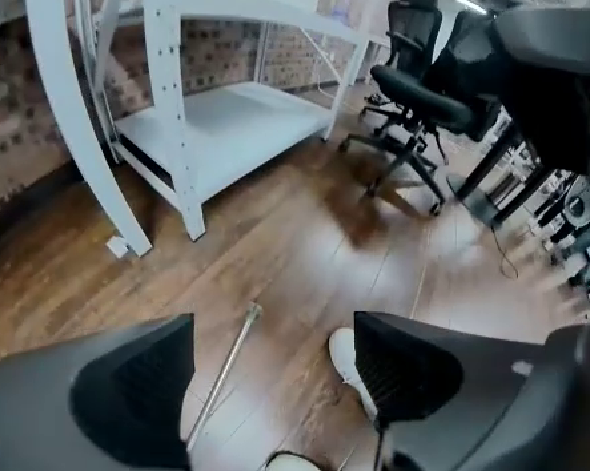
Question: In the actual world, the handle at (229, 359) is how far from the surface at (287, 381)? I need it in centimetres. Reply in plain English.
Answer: The handle at (229, 359) and the surface at (287, 381) are 15.7 cm apart.

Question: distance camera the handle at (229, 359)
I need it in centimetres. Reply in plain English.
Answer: The camera depth at the handle at (229, 359) is 36.9 cm.

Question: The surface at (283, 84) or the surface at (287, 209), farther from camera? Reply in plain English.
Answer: As for the surface at (283, 84) and the surface at (287, 209), the farther away is the surface at (283, 84).

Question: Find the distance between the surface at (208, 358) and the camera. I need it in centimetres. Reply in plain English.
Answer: The surface at (208, 358) lies at roughly 41.4 cm from the camera.

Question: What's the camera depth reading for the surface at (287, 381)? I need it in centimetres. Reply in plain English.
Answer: The surface at (287, 381) is at a depth of 42.7 cm.

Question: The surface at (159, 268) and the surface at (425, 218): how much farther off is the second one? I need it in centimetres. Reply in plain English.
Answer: Seen from the camera, the surface at (425, 218) lies further off than the surface at (159, 268) by about 40.7 cm.

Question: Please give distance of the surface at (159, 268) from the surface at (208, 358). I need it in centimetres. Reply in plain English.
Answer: The surface at (159, 268) and the surface at (208, 358) are 28.3 cm apart.

